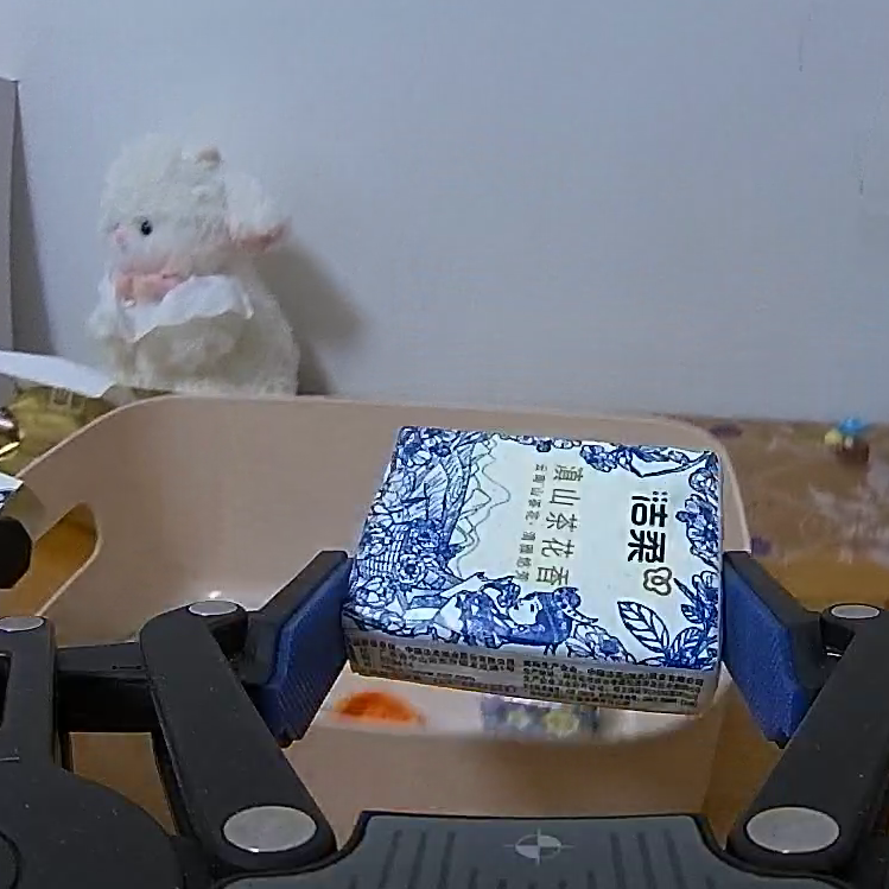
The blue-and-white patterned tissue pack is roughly 56 millimetres across.
